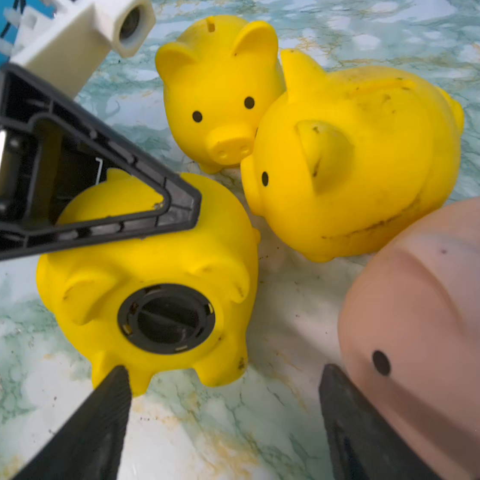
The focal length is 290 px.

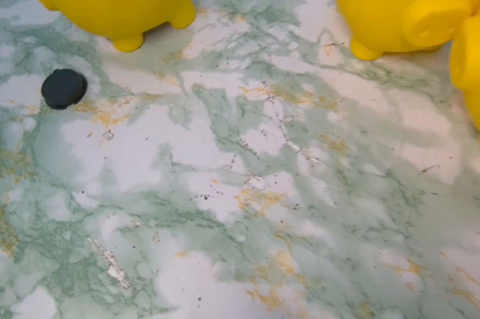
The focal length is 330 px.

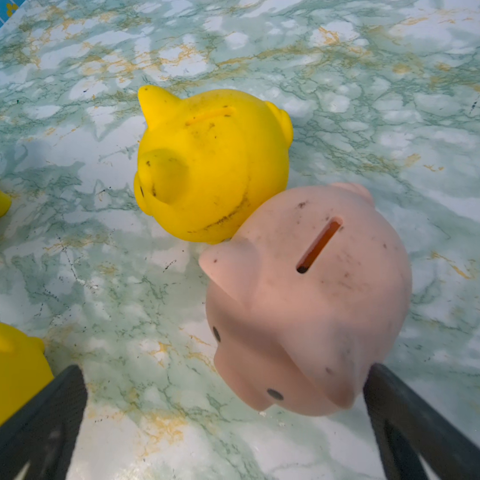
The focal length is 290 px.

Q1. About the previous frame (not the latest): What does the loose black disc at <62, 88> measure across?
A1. 0.035 meters

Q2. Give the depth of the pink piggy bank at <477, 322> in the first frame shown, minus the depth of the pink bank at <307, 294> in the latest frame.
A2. -0.040 meters

